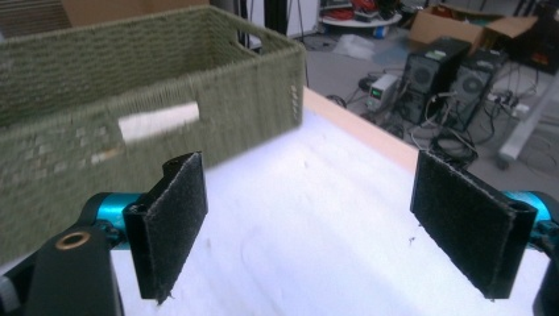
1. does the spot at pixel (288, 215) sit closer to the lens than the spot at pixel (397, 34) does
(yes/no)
Yes
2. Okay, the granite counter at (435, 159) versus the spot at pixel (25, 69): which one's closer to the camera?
Not in frame
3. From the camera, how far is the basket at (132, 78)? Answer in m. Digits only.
0.49
